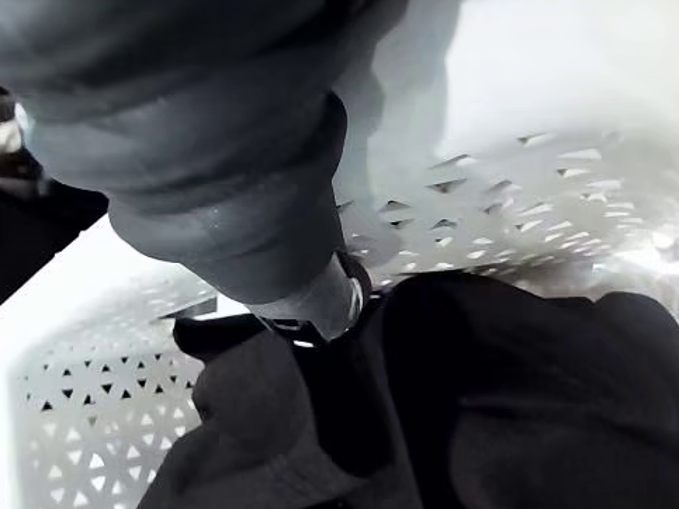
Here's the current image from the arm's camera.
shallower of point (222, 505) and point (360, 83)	point (360, 83)
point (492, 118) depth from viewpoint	85 mm
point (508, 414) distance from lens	147 mm
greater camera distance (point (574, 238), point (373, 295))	point (574, 238)
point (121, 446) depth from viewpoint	200 mm
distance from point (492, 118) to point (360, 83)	27 mm
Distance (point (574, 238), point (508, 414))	87 mm
